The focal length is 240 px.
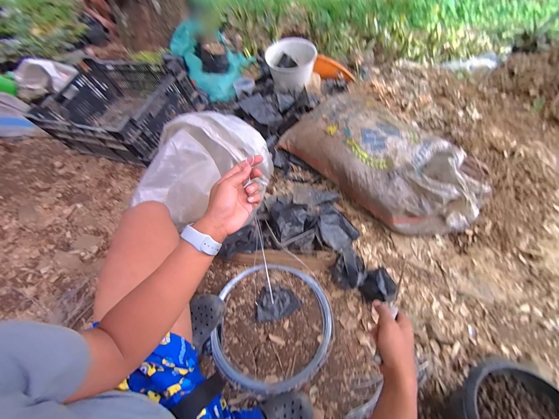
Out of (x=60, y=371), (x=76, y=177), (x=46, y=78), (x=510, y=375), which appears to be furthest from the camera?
(x=46, y=78)

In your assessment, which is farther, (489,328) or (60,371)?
(489,328)

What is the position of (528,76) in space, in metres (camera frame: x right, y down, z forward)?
(1.669, -0.895, 1.630)

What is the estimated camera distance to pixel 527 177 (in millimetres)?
1020

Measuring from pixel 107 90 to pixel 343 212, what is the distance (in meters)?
1.302

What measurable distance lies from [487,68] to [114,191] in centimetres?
270.0

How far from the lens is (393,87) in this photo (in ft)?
4.053

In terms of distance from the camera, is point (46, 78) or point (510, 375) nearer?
point (510, 375)

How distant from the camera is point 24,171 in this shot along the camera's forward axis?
1126 mm

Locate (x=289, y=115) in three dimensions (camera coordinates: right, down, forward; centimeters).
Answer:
(4.2, -40.2, 104.1)

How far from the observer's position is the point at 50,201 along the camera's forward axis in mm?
960

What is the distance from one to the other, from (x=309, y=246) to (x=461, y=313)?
1.802 feet

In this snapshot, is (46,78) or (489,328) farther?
(46,78)

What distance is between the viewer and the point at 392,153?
0.877 metres

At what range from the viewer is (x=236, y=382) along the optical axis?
64.9cm

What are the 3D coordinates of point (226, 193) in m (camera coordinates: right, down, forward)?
(-0.086, -0.026, 0.396)

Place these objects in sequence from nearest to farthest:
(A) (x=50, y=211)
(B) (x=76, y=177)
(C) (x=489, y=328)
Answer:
(C) (x=489, y=328), (A) (x=50, y=211), (B) (x=76, y=177)

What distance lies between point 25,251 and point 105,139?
46.9 centimetres

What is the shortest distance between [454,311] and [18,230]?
1.551m

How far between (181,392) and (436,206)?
0.868 meters

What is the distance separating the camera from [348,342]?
2.371 ft

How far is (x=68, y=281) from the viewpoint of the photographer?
0.777 metres

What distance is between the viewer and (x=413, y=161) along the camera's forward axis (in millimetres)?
911
